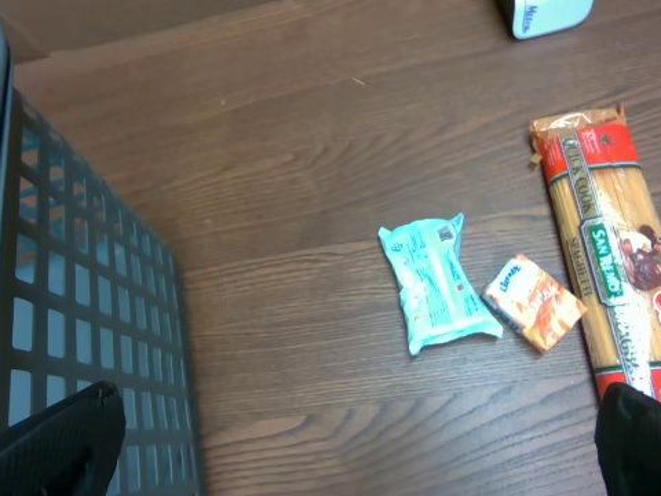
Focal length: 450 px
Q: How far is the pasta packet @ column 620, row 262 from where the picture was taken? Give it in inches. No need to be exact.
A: about 14 in
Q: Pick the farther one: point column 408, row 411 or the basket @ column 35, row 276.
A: point column 408, row 411
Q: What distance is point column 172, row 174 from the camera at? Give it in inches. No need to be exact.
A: about 21 in
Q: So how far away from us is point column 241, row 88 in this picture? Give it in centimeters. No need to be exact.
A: about 57 cm
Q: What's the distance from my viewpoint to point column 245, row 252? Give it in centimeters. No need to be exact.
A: about 48 cm
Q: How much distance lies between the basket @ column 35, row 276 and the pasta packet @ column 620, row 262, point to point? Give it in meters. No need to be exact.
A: about 0.42 m
